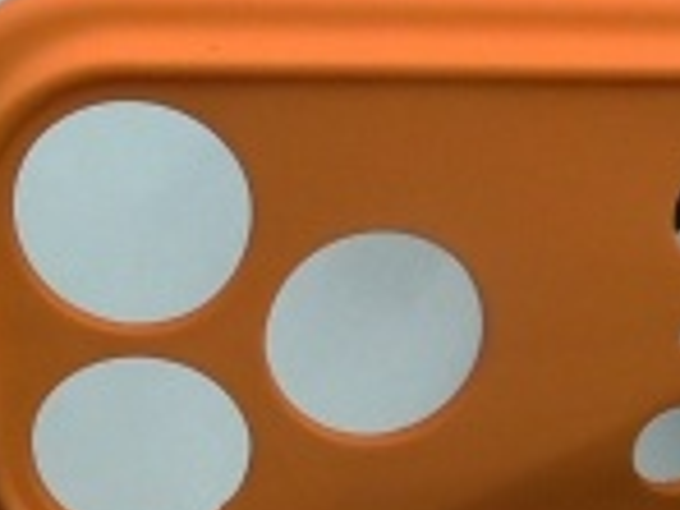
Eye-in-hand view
Of the spot at (443, 333) and the spot at (654, 43), nearest the camera position is the spot at (654, 43).
Of the spot at (80, 126) and the spot at (117, 452), the camera is closer to the spot at (117, 452).
The actual distance between the spot at (80, 126) and the spot at (117, 452) is close to 106mm.
Comparing the spot at (52, 135) and the spot at (604, 144), the more distant object is the spot at (52, 135).
The segment joining the spot at (654, 43) and the spot at (52, 135) has a length of 247mm.
Measured from the camera, the spot at (457, 323) is 305mm away.
